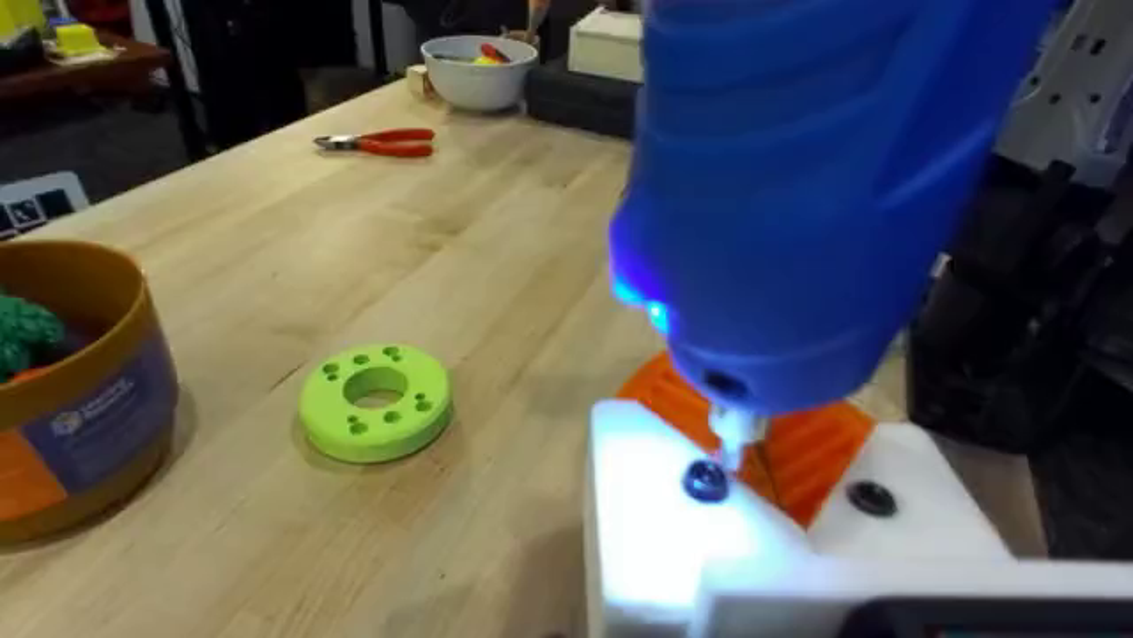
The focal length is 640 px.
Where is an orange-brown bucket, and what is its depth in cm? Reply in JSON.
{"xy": [71, 390], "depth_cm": 27.8}
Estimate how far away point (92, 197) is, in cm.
255.5
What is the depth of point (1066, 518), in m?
1.33
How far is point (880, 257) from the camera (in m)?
0.10
